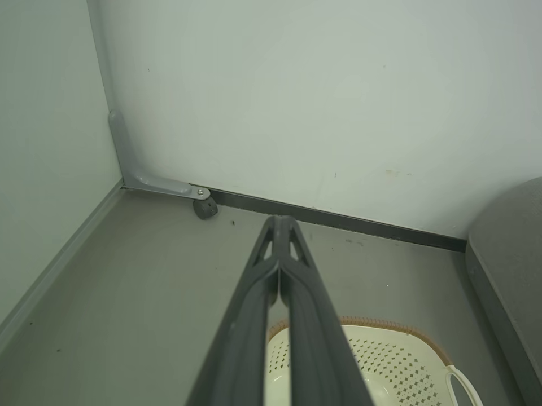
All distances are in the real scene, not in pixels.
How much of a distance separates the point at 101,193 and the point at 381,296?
68.3cm

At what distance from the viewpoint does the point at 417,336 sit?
40.7 centimetres

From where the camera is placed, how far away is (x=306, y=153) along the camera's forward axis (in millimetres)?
632

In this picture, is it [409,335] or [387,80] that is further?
[387,80]

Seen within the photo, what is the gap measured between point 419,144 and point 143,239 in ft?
2.15

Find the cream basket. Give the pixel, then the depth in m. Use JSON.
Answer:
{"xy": [367, 360], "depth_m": 0.445}

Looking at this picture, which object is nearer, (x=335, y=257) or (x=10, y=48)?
(x=10, y=48)

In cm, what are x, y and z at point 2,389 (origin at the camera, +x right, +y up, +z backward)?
(-40.8, -28.2, -38.1)

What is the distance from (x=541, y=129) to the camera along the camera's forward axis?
19.96 inches

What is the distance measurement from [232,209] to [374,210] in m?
0.38

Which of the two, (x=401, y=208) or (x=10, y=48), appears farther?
(x=401, y=208)

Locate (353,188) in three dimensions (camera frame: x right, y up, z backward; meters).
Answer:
(0.208, 0.037, -0.671)

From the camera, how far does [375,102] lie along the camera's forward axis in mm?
537

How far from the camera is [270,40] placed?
0.50 metres

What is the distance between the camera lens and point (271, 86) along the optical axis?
1.802 feet

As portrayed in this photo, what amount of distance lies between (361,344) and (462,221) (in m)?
0.47

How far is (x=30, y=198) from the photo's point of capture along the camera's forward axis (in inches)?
17.02

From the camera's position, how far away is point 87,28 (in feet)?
1.58
